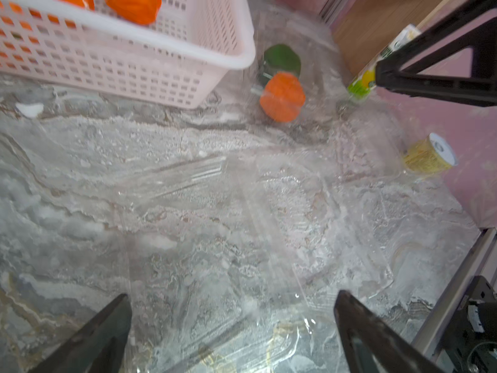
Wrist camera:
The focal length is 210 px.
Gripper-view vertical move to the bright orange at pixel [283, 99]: up
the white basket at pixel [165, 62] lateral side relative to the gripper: left
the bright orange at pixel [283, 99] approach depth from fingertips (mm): 259
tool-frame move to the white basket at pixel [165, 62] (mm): 65 to the left, 94 up, 161 forward
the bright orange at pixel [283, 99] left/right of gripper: right
